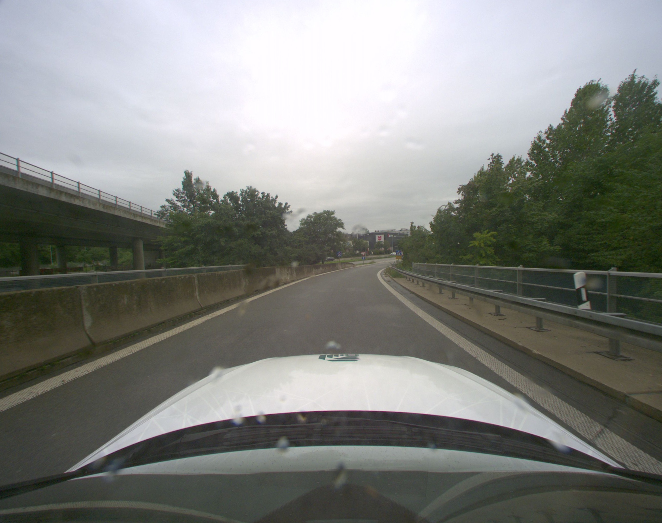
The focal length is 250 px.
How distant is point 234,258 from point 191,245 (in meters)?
4.18

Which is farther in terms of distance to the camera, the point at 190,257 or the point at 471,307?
the point at 190,257

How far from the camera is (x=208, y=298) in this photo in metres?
7.50

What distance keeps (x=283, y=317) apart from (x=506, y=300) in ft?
17.4

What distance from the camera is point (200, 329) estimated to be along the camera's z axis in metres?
5.44

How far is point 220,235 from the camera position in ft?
55.1

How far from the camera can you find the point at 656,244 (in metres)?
7.91

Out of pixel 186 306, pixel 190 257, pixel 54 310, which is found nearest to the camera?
pixel 54 310

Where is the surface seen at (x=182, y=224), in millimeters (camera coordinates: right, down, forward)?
(-11055, -2532, 17951)

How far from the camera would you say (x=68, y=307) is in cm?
381

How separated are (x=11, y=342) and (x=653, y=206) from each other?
53.6ft

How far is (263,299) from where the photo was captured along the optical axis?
369 inches

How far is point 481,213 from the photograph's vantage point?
54.5 ft

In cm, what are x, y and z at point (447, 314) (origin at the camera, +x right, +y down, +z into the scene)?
(310, 150, 686)

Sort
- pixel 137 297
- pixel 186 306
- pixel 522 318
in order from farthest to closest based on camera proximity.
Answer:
pixel 186 306 > pixel 522 318 > pixel 137 297

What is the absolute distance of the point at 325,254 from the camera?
34.4m

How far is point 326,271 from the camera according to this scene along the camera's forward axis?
27.9 meters

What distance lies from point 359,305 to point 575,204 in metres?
19.4

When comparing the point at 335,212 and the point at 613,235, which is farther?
the point at 335,212

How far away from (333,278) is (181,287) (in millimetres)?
13297

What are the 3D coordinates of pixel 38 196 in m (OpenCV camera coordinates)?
(-18.22, -3.85, 15.18)

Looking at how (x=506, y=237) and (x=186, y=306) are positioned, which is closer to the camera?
(x=186, y=306)

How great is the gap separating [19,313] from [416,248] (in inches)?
957
